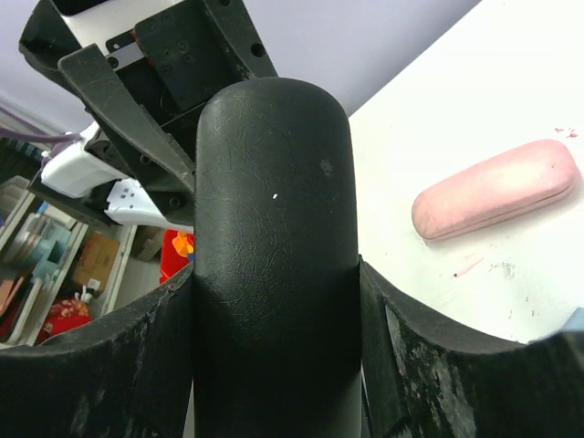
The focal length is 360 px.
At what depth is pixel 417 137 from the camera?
0.510 metres

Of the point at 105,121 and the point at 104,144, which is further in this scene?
the point at 104,144

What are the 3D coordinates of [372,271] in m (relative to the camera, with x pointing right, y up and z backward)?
(0.028, -0.018, -0.128)

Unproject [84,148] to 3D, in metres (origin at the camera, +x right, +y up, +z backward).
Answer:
(-0.215, 0.074, -0.363)

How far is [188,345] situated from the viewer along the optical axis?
118 millimetres

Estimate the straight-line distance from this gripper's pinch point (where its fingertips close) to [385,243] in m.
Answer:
0.341

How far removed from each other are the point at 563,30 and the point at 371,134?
272 mm

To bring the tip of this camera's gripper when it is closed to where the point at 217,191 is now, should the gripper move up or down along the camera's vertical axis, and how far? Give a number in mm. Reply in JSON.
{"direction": "up", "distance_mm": 30}

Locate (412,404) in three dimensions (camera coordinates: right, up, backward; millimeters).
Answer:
(25, -39, -75)

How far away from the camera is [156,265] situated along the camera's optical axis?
2258mm

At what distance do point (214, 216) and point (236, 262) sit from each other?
0.060ft

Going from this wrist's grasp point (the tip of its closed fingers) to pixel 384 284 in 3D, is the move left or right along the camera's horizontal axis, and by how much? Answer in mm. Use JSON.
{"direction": "right", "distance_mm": 35}

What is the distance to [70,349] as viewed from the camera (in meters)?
0.062

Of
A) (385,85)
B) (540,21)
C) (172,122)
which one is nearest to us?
(172,122)

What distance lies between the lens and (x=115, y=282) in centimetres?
195.7

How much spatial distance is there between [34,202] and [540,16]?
2144 mm

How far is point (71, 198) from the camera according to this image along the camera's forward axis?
0.492 meters

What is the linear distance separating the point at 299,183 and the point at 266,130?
23 millimetres

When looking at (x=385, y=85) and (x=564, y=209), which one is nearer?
(x=564, y=209)

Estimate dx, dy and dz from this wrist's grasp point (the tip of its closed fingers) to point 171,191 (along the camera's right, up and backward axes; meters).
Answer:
(-0.065, 0.037, -0.057)

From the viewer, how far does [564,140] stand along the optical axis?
1.153ft

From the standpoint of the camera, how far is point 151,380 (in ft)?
0.290

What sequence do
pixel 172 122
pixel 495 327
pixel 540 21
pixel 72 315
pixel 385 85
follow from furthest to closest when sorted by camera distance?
pixel 72 315
pixel 385 85
pixel 540 21
pixel 495 327
pixel 172 122

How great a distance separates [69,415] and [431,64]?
0.628m

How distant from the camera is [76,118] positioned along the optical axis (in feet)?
2.201

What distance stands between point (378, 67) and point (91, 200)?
0.531 metres

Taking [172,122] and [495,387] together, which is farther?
[172,122]
